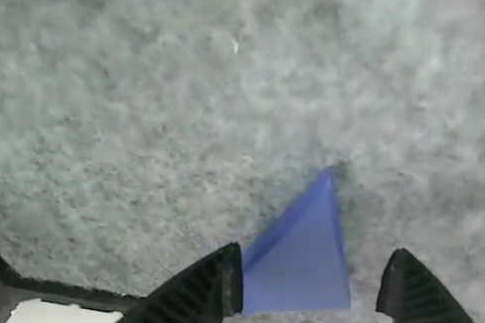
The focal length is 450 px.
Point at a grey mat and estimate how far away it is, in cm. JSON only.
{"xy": [151, 71], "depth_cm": 10.5}
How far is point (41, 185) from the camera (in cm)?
12.9
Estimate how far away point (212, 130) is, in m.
0.112
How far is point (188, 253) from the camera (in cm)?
13.9
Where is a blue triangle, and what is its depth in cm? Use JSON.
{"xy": [300, 264], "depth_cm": 12.2}
